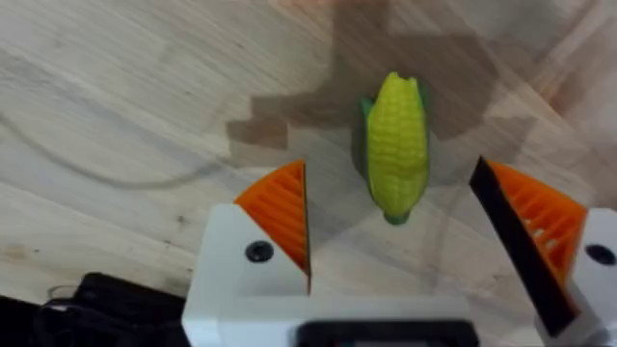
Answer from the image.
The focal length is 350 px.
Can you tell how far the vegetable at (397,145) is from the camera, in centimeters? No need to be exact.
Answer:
It's roughly 17 centimeters from the lens.
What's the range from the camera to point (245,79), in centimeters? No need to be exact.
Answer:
18 centimeters.
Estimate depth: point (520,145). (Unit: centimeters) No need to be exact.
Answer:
I'd estimate 21 centimeters.
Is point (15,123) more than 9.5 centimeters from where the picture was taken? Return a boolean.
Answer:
true
